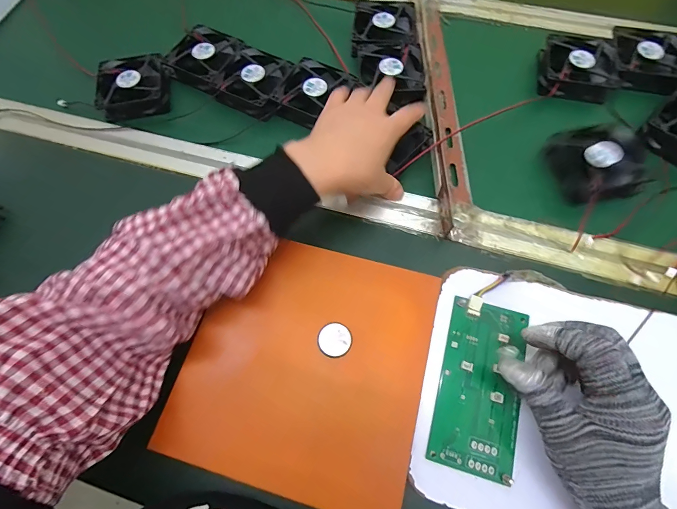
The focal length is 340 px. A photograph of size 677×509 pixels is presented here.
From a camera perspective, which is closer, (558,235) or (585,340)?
(585,340)

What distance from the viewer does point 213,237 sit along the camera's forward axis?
0.784 ft

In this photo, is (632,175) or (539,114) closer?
(632,175)

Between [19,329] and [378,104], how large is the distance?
32.1cm

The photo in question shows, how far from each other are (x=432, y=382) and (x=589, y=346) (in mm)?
116

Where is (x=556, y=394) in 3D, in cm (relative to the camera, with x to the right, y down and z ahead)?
(14.9, 9.6, 23.1)

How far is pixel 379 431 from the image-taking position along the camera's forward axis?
0.896 feet

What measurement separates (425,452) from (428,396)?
41 mm

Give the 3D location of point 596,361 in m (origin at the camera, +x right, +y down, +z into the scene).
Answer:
(0.165, 0.069, 0.216)

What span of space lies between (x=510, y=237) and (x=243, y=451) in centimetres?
31.7

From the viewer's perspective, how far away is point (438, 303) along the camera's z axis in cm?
30.7

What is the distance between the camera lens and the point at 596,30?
0.436m

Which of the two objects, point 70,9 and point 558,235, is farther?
point 70,9

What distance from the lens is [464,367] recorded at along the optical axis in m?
0.282

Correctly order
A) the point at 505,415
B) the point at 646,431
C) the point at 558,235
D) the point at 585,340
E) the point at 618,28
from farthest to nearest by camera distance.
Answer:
the point at 618,28 → the point at 558,235 → the point at 505,415 → the point at 585,340 → the point at 646,431

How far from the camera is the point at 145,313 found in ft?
0.767

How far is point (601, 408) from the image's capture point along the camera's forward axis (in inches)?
8.33

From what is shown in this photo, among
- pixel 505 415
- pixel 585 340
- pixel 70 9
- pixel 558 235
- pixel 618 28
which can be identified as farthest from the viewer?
pixel 70 9

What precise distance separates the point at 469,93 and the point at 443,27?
96 mm

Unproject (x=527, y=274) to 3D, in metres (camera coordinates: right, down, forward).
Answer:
(0.174, 0.018, 0.311)

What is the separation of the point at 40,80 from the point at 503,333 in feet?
2.986

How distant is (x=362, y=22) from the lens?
1.454 feet

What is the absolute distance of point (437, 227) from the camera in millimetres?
353
